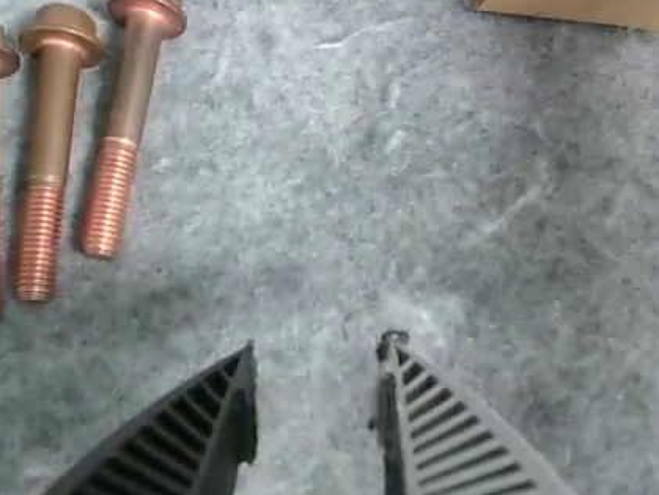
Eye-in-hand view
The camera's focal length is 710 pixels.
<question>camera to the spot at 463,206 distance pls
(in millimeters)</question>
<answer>Roughly 193 millimeters</answer>
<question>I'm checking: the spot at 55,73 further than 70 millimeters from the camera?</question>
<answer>Yes</answer>
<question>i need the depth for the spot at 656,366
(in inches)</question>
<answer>Roughly 7.4 inches</answer>
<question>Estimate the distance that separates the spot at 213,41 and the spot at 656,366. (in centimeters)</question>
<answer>Roughly 14.6 centimeters</answer>
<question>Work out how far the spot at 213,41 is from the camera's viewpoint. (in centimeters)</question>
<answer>Roughly 19.5 centimeters</answer>
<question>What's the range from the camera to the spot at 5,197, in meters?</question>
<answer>Roughly 0.172 meters</answer>
